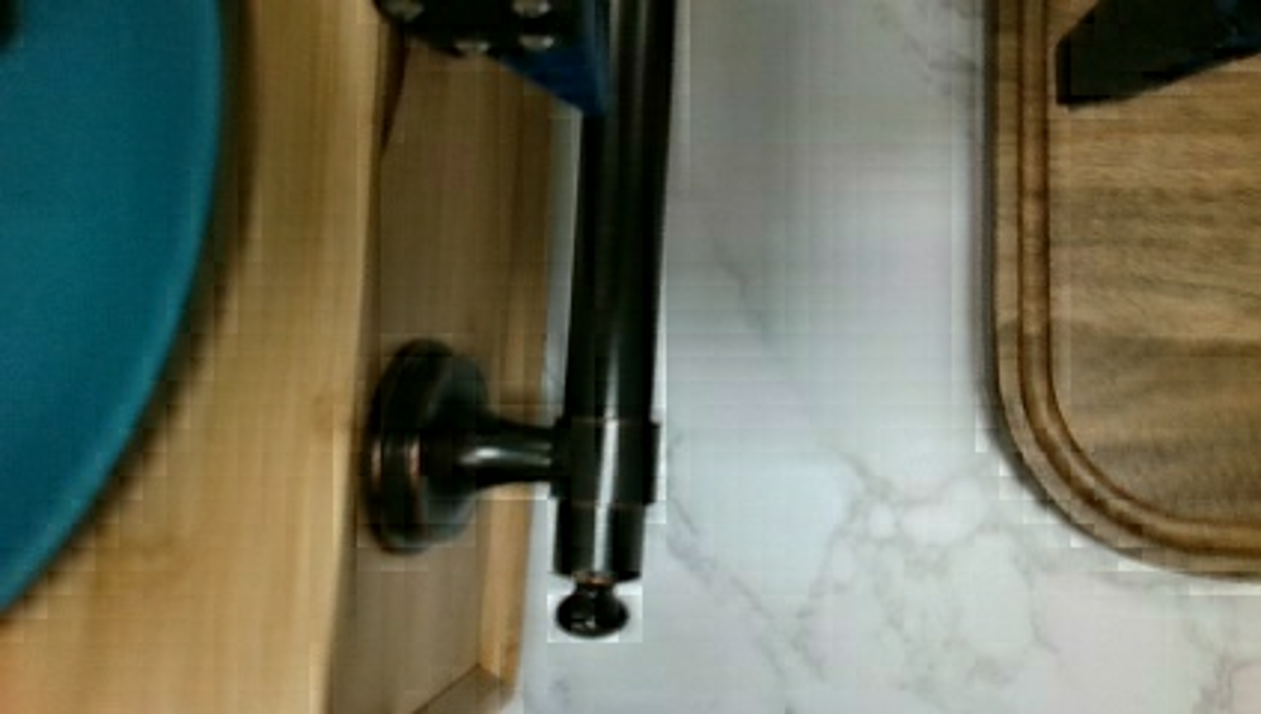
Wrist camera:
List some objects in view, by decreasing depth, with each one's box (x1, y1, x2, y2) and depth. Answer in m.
1. wooden cutting board: [990, 0, 1261, 574], 0.258 m
2. blue plate: [0, 0, 223, 607], 0.178 m

